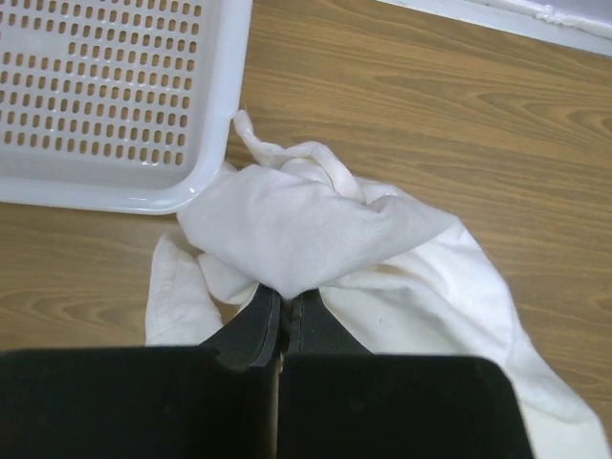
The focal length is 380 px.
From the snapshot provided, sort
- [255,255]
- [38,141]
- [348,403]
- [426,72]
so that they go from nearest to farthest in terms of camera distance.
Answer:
[348,403], [255,255], [38,141], [426,72]

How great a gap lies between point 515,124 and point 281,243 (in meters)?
0.316

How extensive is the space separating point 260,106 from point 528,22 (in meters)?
0.270

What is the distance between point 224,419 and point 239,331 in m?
0.040

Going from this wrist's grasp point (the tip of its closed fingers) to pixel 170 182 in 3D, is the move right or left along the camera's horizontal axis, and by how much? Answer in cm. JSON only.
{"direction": "left", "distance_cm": 10.1}

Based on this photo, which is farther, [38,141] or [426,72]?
[426,72]

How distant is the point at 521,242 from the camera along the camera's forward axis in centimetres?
34.3

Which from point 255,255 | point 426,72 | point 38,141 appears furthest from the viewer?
point 426,72

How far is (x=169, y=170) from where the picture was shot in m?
0.305

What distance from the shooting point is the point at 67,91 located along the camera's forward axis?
0.304 meters

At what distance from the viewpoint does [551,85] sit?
35.1 cm

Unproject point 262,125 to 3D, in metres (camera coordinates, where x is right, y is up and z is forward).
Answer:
(-0.040, 0.093, 0.321)

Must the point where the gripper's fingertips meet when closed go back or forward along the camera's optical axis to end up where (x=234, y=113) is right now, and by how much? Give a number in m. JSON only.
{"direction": "forward", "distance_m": 0.067}

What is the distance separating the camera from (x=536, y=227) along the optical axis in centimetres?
34.5

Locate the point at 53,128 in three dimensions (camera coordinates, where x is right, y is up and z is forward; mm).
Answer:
(-205, 85, 297)

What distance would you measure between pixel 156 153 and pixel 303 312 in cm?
25.9

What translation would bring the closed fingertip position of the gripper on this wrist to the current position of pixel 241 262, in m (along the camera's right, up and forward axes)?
(-0.017, 0.009, -0.019)

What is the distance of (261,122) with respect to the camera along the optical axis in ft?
1.053

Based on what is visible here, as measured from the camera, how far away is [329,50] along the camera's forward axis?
329mm

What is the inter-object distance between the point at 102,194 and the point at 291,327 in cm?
16.5

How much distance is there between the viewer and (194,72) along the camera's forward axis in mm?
310

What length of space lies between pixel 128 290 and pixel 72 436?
0.306m

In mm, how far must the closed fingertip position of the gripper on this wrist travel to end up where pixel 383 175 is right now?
208

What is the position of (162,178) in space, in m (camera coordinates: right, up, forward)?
(-0.118, 0.045, 0.300)

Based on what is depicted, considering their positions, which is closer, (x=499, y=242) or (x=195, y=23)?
(x=195, y=23)

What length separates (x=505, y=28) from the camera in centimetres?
35.1

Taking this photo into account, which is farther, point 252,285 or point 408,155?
point 408,155
